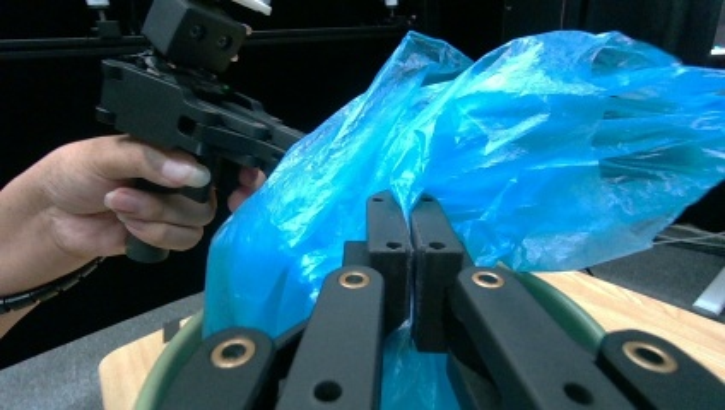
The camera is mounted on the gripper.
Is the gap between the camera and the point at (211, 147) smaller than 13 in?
yes
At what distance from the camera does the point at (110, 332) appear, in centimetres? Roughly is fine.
Around 115 cm.
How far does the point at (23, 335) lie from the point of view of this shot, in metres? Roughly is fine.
Estimated at 1.02 m.
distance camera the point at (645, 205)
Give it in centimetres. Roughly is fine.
It's about 12 cm away.
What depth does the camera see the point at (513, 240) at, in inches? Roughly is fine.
It's about 5 in away.
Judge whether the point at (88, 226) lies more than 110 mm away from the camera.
yes
